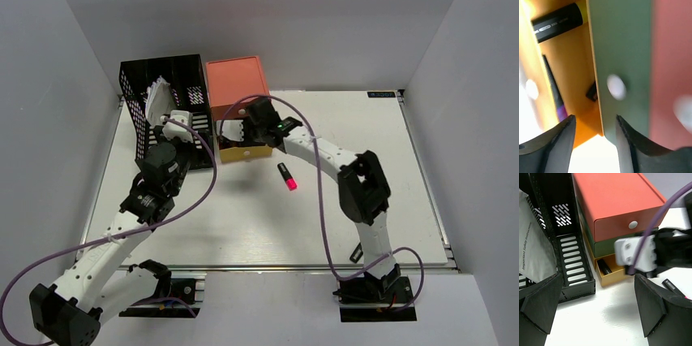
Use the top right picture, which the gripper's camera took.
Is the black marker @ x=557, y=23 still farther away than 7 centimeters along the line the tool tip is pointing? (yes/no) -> Yes
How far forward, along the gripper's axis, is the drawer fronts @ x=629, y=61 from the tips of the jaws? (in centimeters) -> Around 3.0 centimeters
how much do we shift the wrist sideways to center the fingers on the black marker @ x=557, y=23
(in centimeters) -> 4.9 centimeters to the left
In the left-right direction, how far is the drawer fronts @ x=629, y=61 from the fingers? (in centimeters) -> 3.0 centimeters to the right
